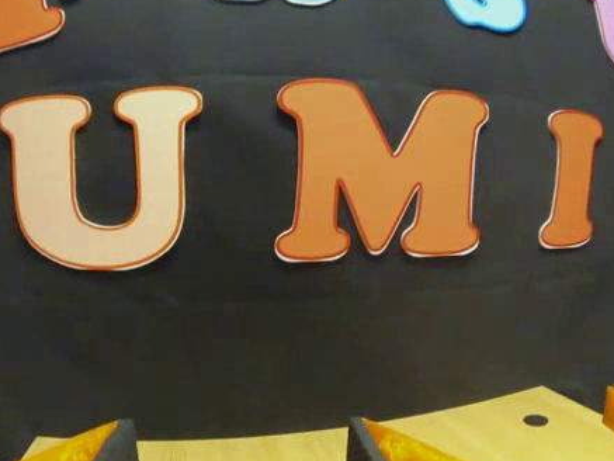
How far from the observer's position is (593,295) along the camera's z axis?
0.777 metres

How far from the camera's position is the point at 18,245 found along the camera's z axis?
0.548m

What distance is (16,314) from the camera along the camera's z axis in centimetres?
56.0

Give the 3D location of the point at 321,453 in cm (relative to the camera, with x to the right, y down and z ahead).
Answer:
(3.6, 43.8, 69.7)

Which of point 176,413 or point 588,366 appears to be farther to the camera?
point 588,366

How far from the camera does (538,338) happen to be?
2.513 feet

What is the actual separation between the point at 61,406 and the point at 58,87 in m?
0.569

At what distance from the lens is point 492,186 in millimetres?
674

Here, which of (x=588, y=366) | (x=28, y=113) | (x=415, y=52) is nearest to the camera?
(x=28, y=113)

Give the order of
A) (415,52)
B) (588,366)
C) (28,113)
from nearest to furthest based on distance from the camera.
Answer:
(28,113) < (415,52) < (588,366)

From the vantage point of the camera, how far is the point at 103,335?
599 mm

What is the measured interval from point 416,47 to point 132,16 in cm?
42.3

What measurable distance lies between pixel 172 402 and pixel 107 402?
0.352 ft

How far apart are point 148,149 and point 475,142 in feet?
1.600

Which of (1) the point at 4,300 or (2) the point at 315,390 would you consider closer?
(1) the point at 4,300

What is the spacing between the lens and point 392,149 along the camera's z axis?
0.642 meters

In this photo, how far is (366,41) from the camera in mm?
615

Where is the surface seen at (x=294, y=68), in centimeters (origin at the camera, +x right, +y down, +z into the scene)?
(-1.2, -26.0, 59.7)

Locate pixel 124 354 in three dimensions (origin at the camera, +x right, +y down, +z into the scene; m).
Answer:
(-0.272, 0.214, 0.612)

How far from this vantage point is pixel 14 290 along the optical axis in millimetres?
554

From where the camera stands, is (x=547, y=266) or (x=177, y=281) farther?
(x=547, y=266)

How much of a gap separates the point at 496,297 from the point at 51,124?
762mm

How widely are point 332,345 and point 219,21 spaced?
0.571 metres
